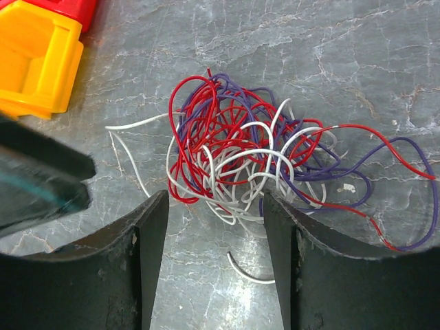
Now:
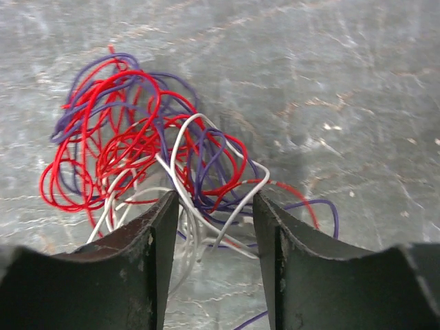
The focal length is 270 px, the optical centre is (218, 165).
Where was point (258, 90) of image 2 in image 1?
[385, 73]
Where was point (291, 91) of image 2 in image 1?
[420, 77]
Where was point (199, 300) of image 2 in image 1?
hidden
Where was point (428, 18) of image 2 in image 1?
out of view
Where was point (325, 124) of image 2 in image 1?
out of view
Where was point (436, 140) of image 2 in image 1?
out of view
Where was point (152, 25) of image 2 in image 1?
[296, 14]
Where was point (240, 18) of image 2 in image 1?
[382, 10]
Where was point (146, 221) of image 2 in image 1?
on the gripper
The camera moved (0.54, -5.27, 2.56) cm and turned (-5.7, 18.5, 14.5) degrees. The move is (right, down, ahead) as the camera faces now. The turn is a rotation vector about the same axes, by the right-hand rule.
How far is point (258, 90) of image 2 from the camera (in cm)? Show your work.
Same point in image 1: (385, 73)
Lens distortion: small
Without the rotation = (385, 73) rotated by (5.7, -18.5, -14.5) degrees = (259, 29)
Parallax in y = 29 - 90 = -61 px
Pixels from centre = 29 - 165 = -136 px
Depth = (focal length * move down - pixels from centre * move ahead) / parallax = (270 * (-5.27) - (-136) * 2.56) / (-61) = (-1422.9 - (-348.16)) / (-61) = -1074.74 / (-61) = 17.6 cm
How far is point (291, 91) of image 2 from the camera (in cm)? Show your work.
Same point in image 1: (420, 77)
Lens distortion: small
Without the rotation = (420, 77) rotated by (5.7, -18.5, -14.5) degrees = (287, 29)
Parallax in y = 29 - 91 = -62 px
Pixels from centre = 29 - 165 = -136 px
Depth = (focal length * move down - pixels from centre * move ahead) / parallax = (270 * (-5.27) - (-136) * 2.56) / (-62) = (-1422.9 - (-348.16)) / (-62) = -1074.74 / (-62) = 17.3 cm
